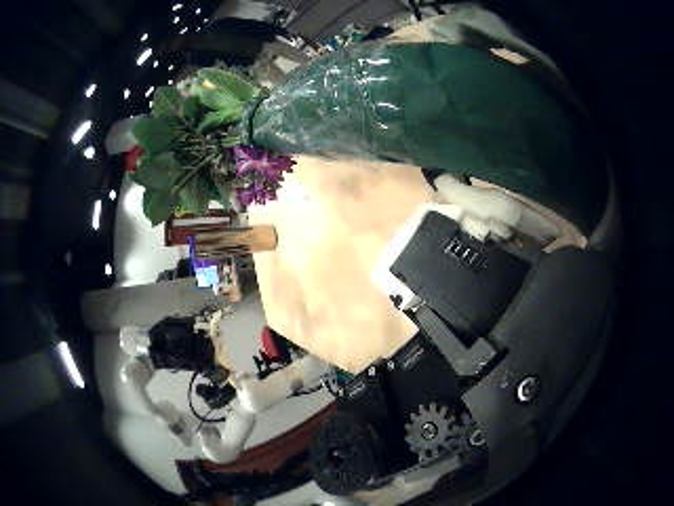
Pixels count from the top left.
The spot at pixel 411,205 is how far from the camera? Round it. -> Close to 9 in.
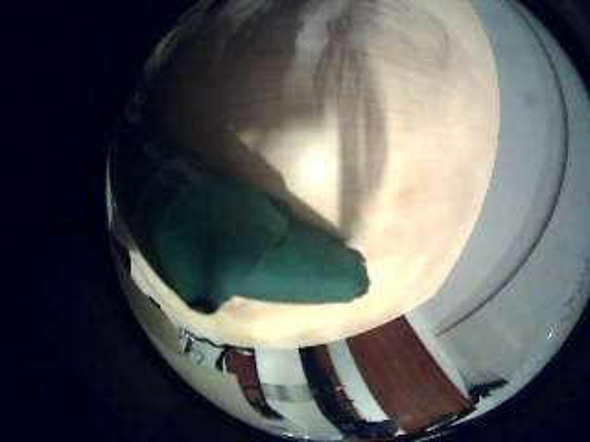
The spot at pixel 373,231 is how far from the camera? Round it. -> Close to 3 in.
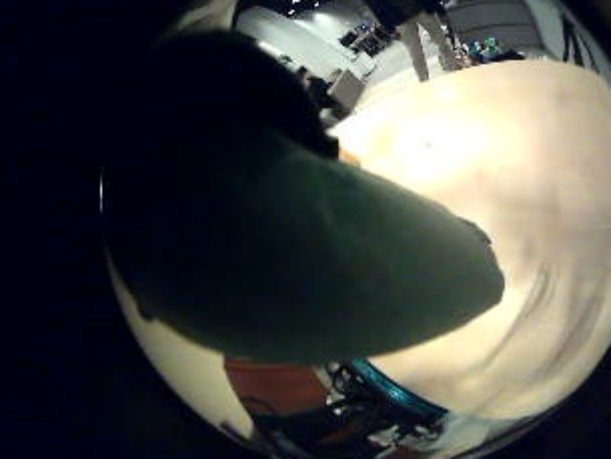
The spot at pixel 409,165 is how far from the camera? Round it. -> Close to 8 in.
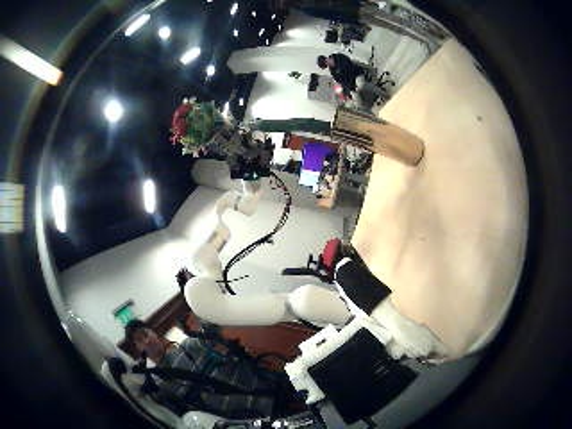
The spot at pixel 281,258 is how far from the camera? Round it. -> Close to 97 in.
